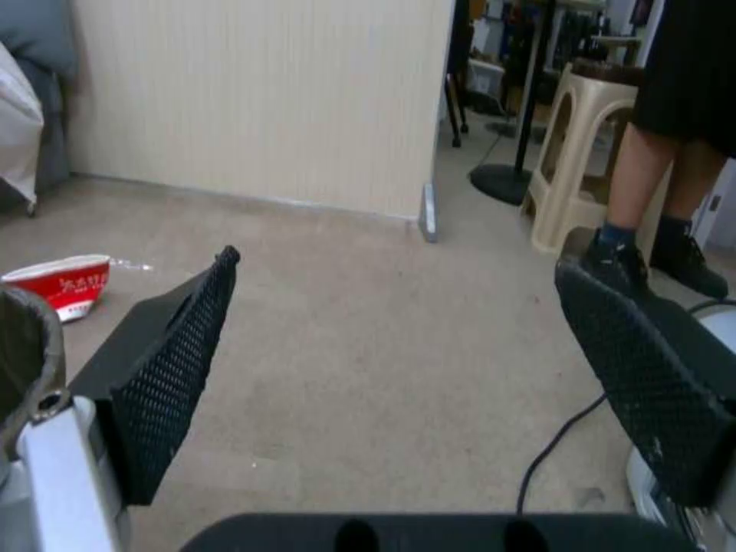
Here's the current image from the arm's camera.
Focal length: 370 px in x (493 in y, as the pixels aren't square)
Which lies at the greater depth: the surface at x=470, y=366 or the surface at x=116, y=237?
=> surface at x=116, y=237
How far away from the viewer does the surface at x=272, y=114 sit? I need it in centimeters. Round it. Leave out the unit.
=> 118
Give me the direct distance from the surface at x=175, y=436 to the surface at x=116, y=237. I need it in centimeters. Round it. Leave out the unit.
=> 110
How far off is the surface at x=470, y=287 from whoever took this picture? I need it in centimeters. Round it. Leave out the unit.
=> 100
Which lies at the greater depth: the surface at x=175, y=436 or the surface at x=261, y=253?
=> surface at x=261, y=253
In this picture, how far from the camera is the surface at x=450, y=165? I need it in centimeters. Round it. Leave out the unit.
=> 185
